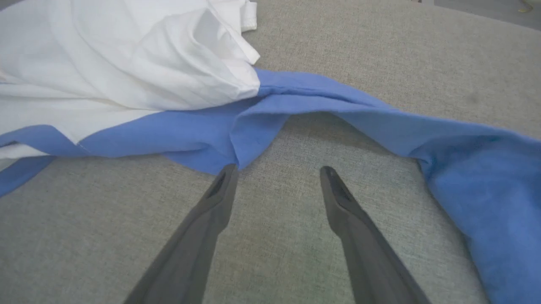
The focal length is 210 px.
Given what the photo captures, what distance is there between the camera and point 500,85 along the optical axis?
0.166 metres

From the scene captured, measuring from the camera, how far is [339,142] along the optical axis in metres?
0.144

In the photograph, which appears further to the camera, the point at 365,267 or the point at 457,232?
the point at 457,232

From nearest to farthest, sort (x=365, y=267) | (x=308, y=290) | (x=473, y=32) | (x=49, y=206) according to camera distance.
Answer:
(x=365, y=267) < (x=308, y=290) < (x=49, y=206) < (x=473, y=32)

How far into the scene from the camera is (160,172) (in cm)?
14.0

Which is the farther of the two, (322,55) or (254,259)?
(322,55)

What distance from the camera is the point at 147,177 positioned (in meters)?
0.139

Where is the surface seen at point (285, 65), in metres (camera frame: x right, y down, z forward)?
(0.012, -0.071, 0.171)

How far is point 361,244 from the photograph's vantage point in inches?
2.84

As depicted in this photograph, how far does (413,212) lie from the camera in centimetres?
12.7

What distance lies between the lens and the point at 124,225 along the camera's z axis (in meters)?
0.129

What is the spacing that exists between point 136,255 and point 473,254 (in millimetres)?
199

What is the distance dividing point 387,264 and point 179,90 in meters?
0.130

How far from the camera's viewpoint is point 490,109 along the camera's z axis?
0.156 metres

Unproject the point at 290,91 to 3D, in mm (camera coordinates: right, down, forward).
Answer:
(12, -37, 128)

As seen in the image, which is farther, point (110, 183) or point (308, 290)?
point (110, 183)

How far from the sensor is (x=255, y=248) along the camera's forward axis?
0.121 m

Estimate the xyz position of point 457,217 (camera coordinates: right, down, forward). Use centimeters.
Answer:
(11.1, 3.9, 11.9)

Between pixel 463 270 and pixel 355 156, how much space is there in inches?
3.56

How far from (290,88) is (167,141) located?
0.085 meters

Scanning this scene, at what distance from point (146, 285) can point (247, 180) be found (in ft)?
0.281

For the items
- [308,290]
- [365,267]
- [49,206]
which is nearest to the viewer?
[365,267]

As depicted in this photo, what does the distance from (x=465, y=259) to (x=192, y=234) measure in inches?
6.08
